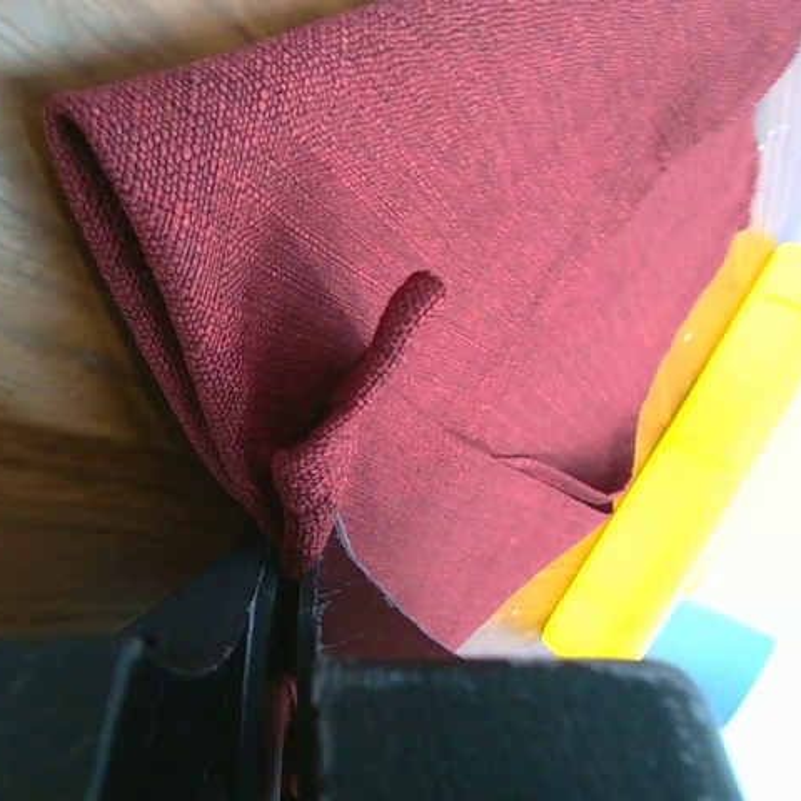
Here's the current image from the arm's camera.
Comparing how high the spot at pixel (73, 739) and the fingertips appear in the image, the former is lower.
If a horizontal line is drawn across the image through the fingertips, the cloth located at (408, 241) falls above it.
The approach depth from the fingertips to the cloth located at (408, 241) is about 3.0 centimetres.
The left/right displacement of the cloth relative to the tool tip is 2.3 centimetres to the right.
